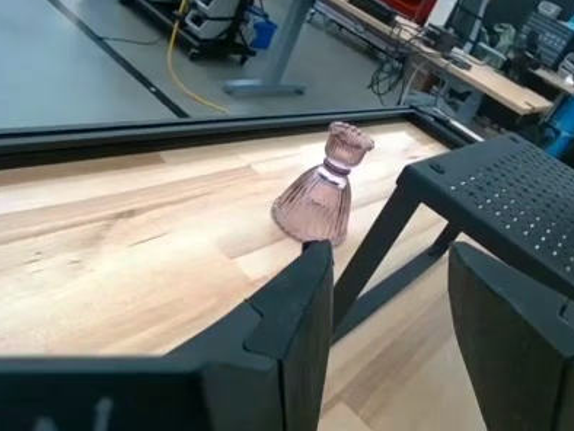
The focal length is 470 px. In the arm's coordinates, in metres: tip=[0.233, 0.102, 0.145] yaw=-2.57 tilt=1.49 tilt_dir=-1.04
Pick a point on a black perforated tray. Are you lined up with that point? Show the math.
Black perforated tray: at (539, 214)
Going straight down, the gripper lands: below the picture
Gap right in the picture ≈ 0.110 m
Gap up in the picture ≈ 0.135 m
Picture right, in the arm's axes = (cos(yaw), sin(yaw)) = (cos(-2.57), sin(-2.57)) = (-0.841, -0.541)
Picture up, in the arm's axes = (-sin(yaw), cos(yaw)) = (0.541, -0.841)
Move = gap right · picture right + gap up · picture up = 0.110 · (-0.841, -0.541) + 0.135 · (0.541, -0.841) = (-0.019, -0.173) m
New position = tip + move = (0.233, 0.102) + (-0.019, -0.173) = (0.214, -0.071) m
Length of the move = √((-0.019)² + (-0.173)²) = 0.174 m
Lined up (within 0.02 m)? 0.174 ≥ 0.02, so no
